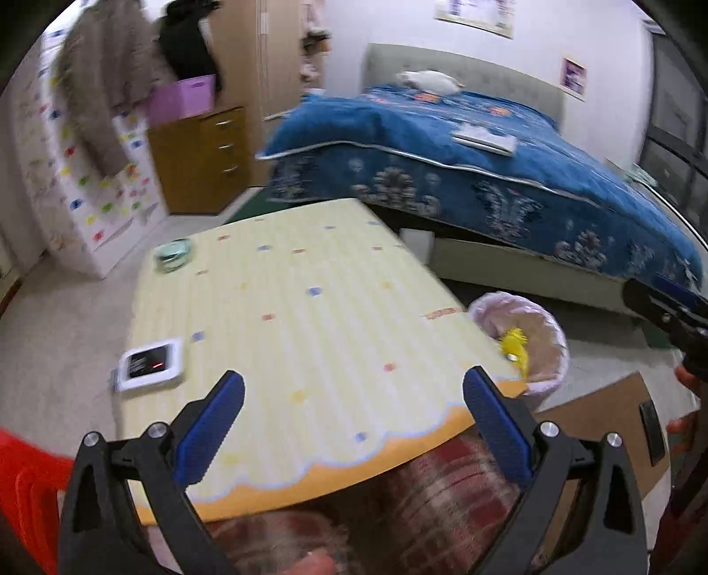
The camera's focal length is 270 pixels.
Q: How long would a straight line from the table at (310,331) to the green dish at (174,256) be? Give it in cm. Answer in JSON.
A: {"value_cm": 27.6}
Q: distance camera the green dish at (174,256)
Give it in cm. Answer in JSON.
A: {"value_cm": 37.5}
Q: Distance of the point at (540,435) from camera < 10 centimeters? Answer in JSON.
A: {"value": true}
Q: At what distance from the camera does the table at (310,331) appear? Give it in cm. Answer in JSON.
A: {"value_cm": 30.8}
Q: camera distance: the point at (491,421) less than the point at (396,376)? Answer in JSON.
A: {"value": true}
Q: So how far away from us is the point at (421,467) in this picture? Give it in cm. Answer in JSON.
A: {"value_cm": 20.7}
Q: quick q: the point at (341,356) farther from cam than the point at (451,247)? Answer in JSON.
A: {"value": false}
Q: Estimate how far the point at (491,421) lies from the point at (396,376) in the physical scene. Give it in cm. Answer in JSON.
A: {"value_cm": 19.4}
